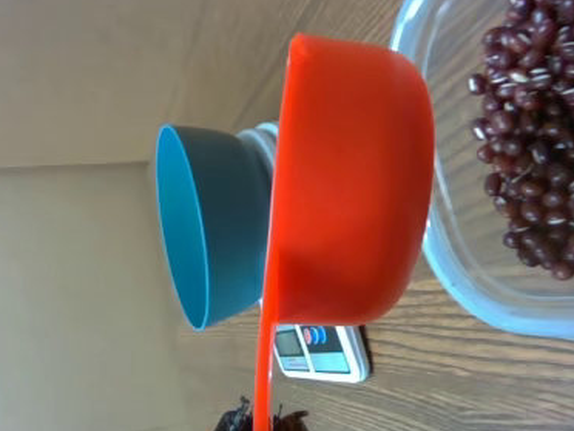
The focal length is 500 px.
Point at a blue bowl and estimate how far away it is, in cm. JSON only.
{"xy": [212, 175], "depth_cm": 33.8}
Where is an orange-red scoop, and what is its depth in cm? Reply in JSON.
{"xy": [352, 178], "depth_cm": 9.4}
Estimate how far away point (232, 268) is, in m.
0.351
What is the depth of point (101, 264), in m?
1.180
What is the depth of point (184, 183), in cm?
46.7
